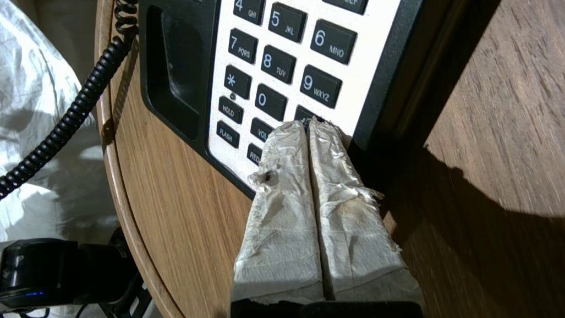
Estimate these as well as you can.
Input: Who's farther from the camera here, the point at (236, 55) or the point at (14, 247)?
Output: point at (14, 247)
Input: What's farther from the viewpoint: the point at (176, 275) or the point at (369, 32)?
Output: point at (176, 275)
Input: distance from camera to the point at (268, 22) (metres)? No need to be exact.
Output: 0.12
